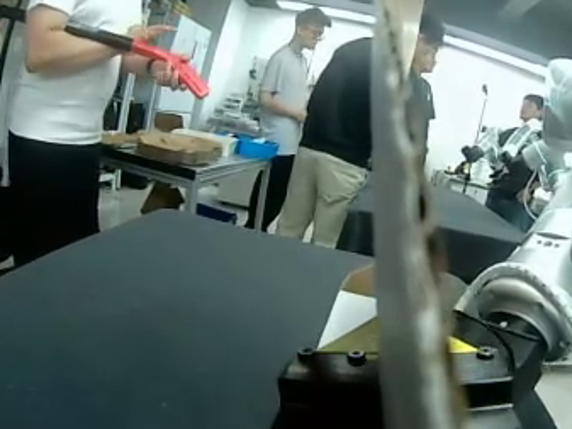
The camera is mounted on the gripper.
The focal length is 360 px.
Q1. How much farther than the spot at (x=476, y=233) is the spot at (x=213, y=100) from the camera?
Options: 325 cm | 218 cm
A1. 325 cm

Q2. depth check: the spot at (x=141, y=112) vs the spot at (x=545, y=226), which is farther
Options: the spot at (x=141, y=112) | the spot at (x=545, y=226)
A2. the spot at (x=141, y=112)

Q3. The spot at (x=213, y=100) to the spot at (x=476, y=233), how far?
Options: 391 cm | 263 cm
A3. 391 cm

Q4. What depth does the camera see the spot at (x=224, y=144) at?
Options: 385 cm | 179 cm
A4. 179 cm

